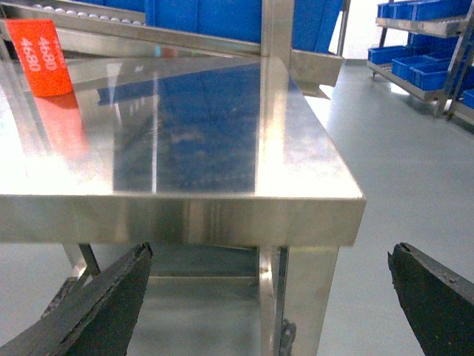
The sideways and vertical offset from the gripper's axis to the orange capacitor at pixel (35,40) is 26 cm left and 4 cm up.
